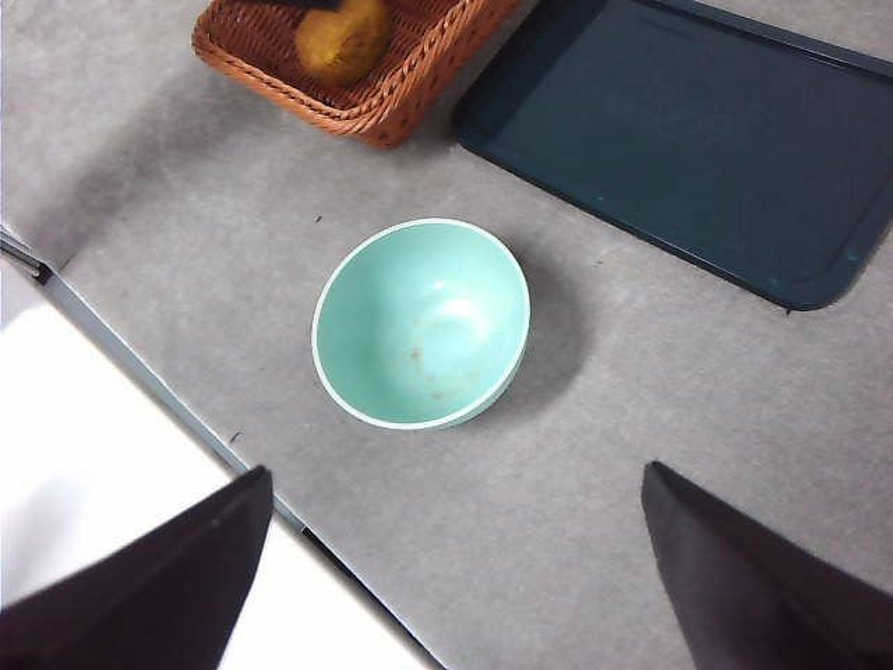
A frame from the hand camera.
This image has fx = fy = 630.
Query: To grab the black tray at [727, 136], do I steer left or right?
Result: right
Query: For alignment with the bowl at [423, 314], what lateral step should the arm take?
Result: 2.2 cm to the left
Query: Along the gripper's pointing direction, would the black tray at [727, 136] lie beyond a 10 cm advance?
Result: yes
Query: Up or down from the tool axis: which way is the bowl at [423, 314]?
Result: down
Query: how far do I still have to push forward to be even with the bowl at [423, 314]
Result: 26.3 cm
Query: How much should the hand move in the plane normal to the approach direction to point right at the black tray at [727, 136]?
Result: 16.1 cm to the right, 4.5 cm up
